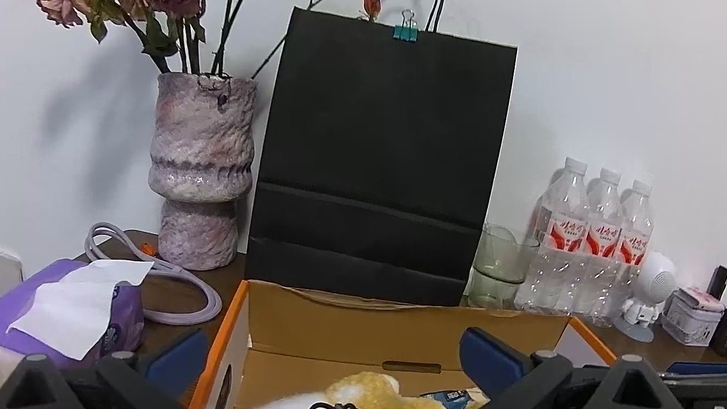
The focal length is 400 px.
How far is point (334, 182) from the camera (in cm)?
42.8
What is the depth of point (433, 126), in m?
0.398
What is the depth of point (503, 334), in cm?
35.1
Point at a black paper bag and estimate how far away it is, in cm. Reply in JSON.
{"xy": [382, 141], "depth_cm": 41.2}
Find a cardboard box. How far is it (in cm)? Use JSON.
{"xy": [282, 342], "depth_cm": 34.8}
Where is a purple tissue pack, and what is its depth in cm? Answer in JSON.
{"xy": [126, 332], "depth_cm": 28.2}
